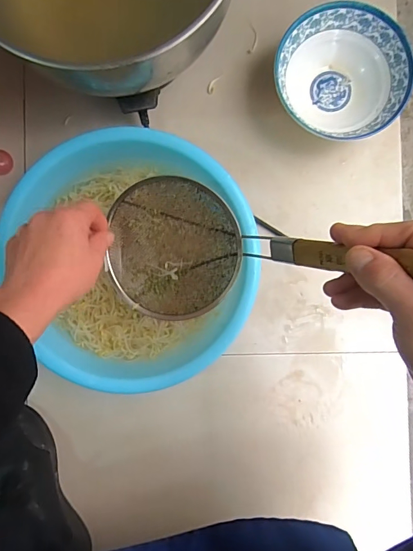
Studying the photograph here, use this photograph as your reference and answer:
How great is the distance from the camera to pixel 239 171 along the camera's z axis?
63.2 centimetres

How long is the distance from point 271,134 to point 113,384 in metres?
0.455

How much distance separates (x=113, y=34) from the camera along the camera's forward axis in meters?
0.513

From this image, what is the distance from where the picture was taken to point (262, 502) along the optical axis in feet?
2.010

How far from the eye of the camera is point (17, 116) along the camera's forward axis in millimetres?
629

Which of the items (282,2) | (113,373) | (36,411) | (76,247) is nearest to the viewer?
(76,247)

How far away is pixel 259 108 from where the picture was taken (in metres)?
0.639

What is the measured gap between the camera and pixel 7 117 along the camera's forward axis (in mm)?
628

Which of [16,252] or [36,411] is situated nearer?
[16,252]

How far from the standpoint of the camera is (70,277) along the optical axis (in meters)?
0.350

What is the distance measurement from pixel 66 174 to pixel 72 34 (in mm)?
179

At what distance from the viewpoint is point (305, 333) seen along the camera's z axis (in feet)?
2.037

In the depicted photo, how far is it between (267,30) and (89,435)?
715 mm

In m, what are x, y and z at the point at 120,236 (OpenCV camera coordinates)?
(-0.113, -0.051, 0.514)

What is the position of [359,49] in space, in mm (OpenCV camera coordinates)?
(234, -346, 601)

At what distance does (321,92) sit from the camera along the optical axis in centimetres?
62.7

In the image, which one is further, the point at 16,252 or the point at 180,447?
the point at 180,447

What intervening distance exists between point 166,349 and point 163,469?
0.220 m

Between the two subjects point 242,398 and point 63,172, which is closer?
point 63,172

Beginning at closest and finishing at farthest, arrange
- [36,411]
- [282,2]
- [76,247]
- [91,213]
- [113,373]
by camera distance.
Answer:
[76,247], [91,213], [113,373], [36,411], [282,2]

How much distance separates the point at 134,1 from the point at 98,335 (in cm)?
44.3

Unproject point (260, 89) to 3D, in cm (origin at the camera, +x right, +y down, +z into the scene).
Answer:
(8.9, -30.4, 63.9)

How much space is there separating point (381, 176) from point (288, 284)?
9.13 inches
